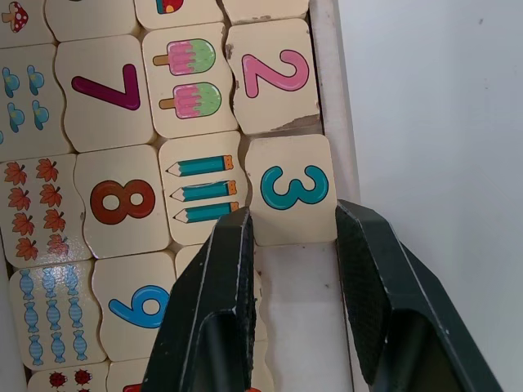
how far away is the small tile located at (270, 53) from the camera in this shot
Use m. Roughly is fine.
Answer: Roughly 0.10 metres from the viewpoint.
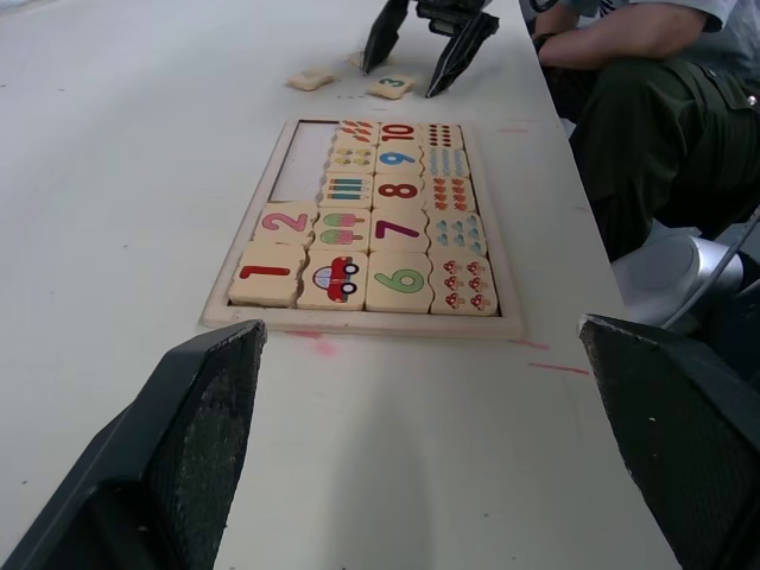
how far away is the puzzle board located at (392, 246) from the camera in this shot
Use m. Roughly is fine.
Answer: Roughly 0.23 metres from the viewpoint.
